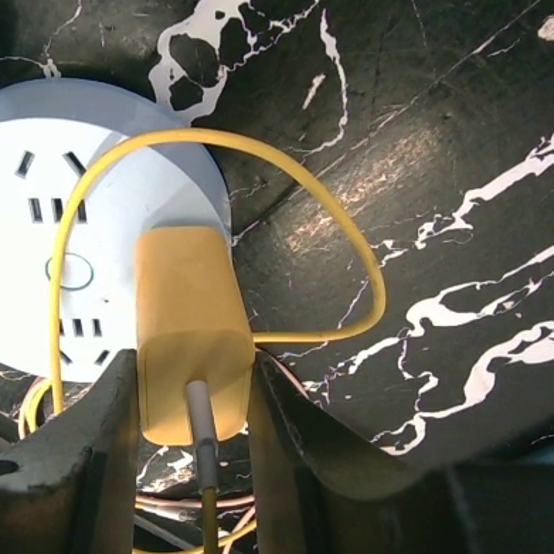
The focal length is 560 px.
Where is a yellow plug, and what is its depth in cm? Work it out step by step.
Pixel: (194, 337)
Endpoints: (138, 337), (251, 334)
Apparent size = √((251 − 138)² + (337 − 334)²) = 113 px
True size ≈ 2.6 cm
Distance = focal length × true size ÷ apparent size = 560 × 2.6 ÷ 113 = 12.9 cm
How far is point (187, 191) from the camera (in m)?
0.152
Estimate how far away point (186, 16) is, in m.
0.153
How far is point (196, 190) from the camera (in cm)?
15.2
